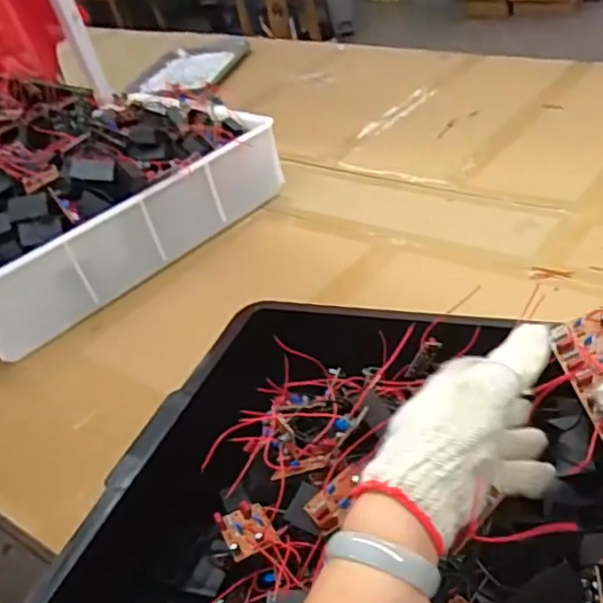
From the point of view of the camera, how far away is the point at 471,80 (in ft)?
4.21

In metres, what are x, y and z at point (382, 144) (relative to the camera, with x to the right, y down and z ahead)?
(0.151, -0.257, 1.123)

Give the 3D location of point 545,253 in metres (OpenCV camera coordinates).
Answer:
(0.299, -0.058, 0.734)

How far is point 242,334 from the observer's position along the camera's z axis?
56.5cm

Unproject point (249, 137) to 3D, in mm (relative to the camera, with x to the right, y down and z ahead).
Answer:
(-58, -215, 956)

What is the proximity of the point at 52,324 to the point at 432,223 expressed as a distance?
48.9cm

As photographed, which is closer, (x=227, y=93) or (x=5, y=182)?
(x=5, y=182)

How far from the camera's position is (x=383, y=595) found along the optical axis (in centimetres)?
26.1

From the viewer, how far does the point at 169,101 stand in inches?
42.20

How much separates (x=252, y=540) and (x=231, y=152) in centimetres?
63.8

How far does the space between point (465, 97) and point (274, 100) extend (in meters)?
0.44

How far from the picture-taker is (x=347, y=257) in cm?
83.4

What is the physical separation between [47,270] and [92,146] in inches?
7.02

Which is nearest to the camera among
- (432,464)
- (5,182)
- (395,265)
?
(432,464)

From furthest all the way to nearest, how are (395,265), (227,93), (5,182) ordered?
(227,93)
(5,182)
(395,265)

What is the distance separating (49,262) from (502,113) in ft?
2.54

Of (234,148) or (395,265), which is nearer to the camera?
(395,265)

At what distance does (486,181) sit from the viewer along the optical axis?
0.94m

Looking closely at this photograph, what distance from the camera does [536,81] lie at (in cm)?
122.1

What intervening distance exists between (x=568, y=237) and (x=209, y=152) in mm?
490

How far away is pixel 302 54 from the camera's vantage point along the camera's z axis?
63.78 inches

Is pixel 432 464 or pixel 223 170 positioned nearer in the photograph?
pixel 432 464

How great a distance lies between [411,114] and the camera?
119.3cm
